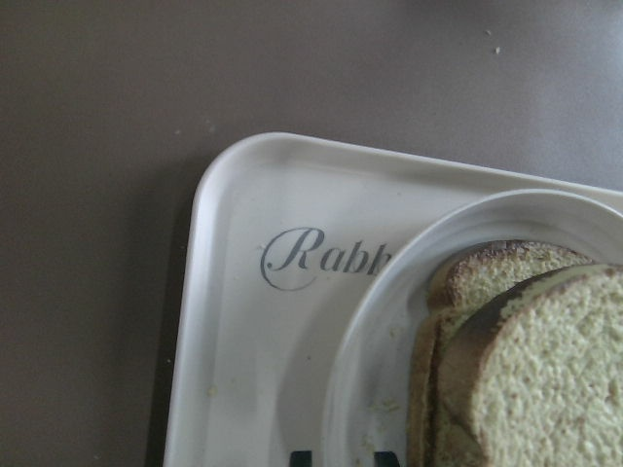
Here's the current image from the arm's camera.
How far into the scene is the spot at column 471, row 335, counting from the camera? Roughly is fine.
16 centimetres, roughly.
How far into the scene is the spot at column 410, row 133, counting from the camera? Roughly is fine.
21 centimetres, roughly.
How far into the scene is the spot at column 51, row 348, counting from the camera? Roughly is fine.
17 centimetres, roughly.
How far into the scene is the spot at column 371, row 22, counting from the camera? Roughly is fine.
21 centimetres, roughly.
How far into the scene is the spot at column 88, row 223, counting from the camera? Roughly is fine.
17 centimetres, roughly.
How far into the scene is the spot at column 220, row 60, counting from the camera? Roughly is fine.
19 centimetres, roughly.
